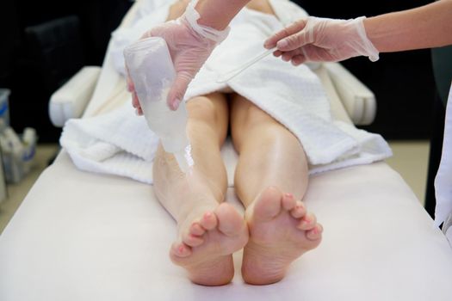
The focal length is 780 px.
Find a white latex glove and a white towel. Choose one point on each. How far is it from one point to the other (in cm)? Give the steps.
White latex glove: pixel (322, 40), depth ≈ 146.1 cm
White towel: pixel (140, 143), depth ≈ 160.1 cm
Offset across the image ≈ 40.3 cm
Depth offset = 160.1 - 146.1 = 14.0 cm
Total distance = sqrt(offset across the image^2 + depth offset^2) = sqrt(40.3^2 + 14.0^2) = 42.7 cm
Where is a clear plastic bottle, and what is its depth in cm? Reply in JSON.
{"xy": [155, 95], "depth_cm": 122.8}
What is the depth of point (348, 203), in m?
1.428
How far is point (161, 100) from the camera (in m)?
1.230
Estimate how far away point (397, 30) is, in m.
1.364
